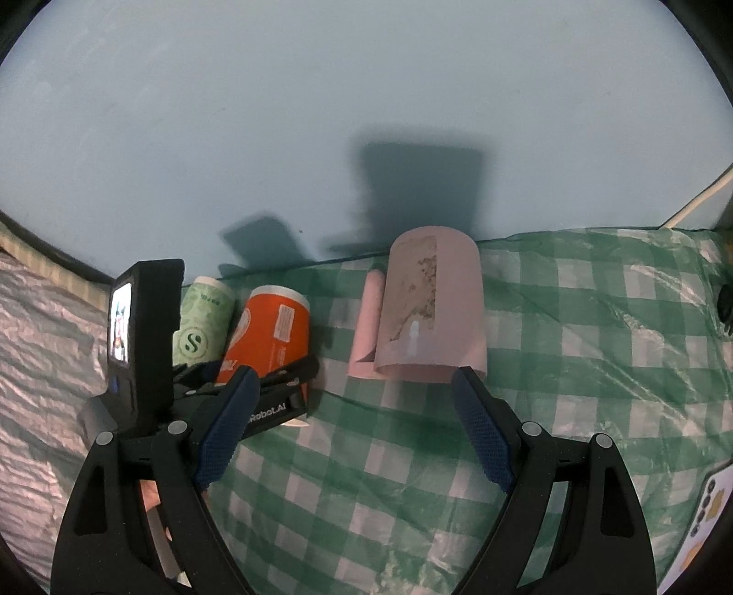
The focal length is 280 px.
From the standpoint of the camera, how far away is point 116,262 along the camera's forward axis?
0.385m

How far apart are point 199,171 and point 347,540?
1.088ft

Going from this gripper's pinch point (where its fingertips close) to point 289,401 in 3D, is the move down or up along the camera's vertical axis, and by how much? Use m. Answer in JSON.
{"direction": "down", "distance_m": 0.024}

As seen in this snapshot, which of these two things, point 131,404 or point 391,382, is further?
point 391,382

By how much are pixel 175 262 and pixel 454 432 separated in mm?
208

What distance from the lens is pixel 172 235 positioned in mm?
287

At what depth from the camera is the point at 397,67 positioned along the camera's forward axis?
10.8 cm

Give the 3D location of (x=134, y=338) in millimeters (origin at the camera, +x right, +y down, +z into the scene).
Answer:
(-97, 18, 96)

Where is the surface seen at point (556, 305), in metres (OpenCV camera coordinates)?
(0.156, 0.007, 0.180)

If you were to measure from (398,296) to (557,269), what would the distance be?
0.467ft

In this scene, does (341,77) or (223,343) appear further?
(223,343)

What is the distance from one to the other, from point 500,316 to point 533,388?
0.063m

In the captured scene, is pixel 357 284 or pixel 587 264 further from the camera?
pixel 357 284

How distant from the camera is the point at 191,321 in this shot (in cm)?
27.2

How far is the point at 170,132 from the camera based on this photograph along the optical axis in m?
0.149

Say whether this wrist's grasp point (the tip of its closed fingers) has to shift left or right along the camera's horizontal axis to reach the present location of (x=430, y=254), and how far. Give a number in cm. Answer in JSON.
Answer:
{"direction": "right", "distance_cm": 4.5}

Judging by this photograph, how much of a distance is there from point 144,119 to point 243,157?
91mm

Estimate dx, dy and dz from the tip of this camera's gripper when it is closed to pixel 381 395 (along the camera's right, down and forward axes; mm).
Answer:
(20, 42, 89)

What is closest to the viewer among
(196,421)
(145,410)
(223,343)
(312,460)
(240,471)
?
(196,421)

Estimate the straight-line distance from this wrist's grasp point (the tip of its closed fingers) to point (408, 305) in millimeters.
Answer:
54

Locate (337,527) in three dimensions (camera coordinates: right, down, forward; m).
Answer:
(-0.016, 0.195, 0.181)

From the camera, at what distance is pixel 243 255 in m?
0.319

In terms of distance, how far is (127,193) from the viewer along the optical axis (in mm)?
213

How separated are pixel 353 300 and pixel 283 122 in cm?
16.7

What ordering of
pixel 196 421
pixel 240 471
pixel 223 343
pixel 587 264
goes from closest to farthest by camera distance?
pixel 196 421
pixel 587 264
pixel 240 471
pixel 223 343

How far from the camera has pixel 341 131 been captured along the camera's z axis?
15.4 centimetres

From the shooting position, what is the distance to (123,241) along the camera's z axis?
0.312 m
